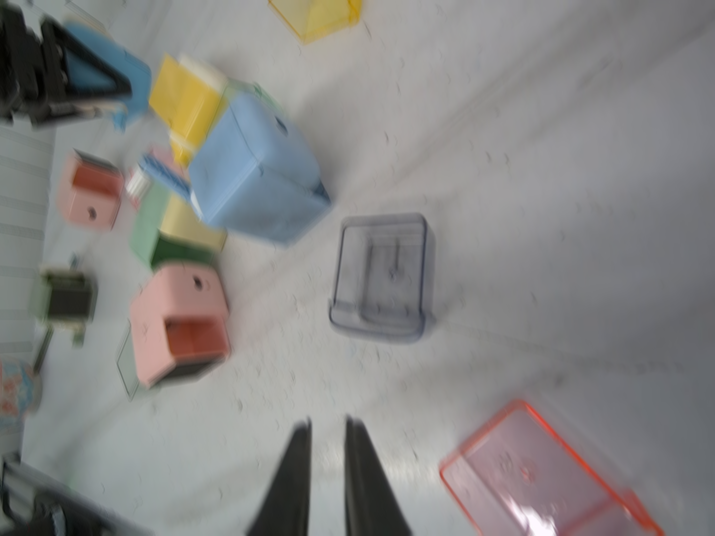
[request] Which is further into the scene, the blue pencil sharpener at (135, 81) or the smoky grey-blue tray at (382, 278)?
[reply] blue pencil sharpener
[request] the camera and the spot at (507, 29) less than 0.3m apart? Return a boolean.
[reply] true
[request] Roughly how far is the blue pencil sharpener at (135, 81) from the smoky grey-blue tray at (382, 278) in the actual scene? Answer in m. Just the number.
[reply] 0.372
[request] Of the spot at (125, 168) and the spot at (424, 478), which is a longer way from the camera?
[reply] spot at (125, 168)
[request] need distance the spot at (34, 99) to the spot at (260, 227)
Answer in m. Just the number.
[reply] 0.275
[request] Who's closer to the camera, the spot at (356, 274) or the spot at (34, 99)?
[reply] spot at (356, 274)
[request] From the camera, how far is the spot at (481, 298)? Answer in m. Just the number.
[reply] 0.169
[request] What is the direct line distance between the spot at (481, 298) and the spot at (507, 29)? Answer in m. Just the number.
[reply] 0.143
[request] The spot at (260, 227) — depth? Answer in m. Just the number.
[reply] 0.193
